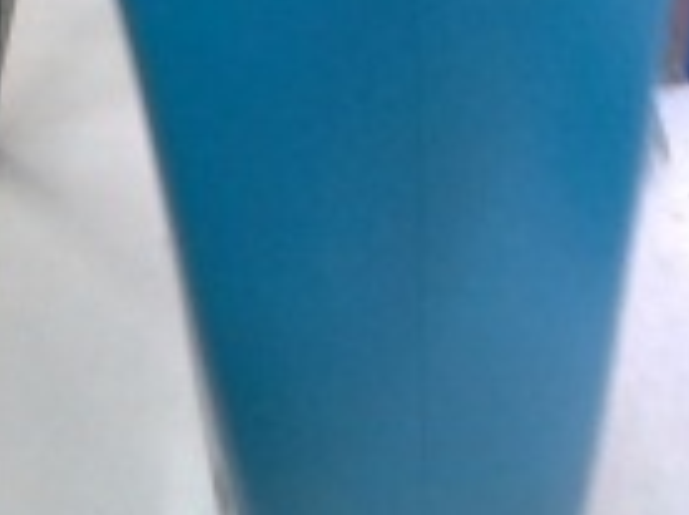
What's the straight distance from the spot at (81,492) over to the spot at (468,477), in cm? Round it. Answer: Approximately 18 cm
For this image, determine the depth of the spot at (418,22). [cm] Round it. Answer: Approximately 6 cm
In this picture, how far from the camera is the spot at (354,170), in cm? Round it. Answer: Approximately 7 cm
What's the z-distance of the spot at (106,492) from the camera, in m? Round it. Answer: Approximately 0.25 m
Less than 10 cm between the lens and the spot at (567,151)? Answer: Yes
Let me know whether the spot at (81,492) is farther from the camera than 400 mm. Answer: No
